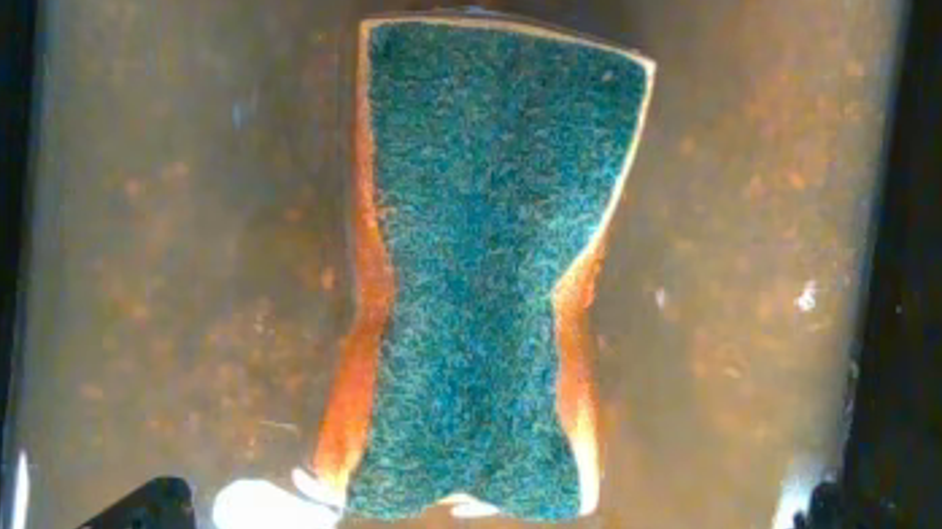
breadth of the sponge: 0.043 metres.
the sponge distance from lens: 0.146 metres.
the sponge maximum length: 0.083 metres.
